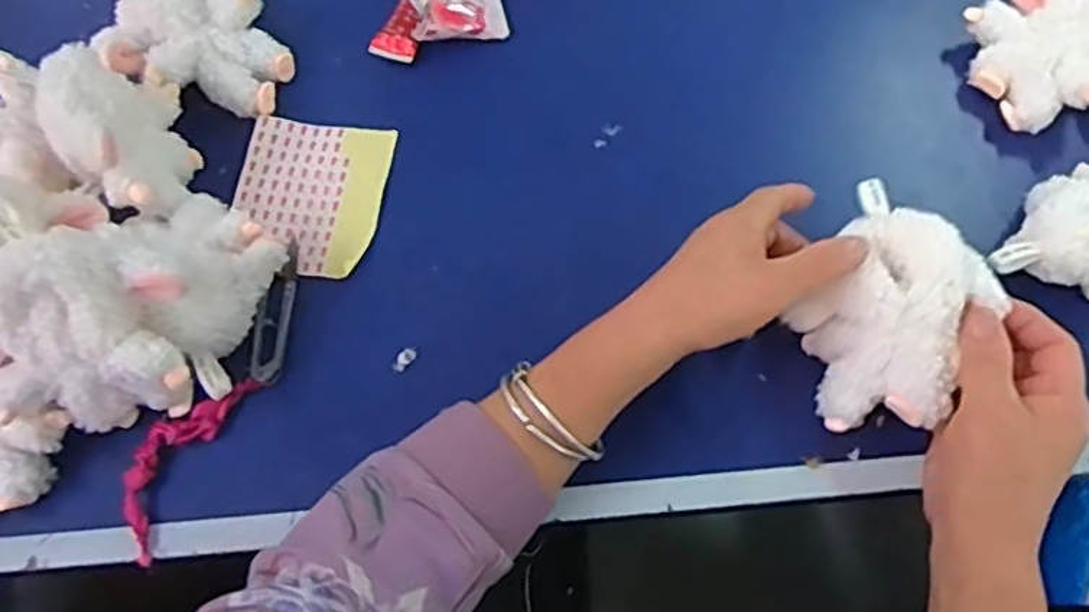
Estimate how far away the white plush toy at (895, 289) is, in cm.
46.2
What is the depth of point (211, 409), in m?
0.49
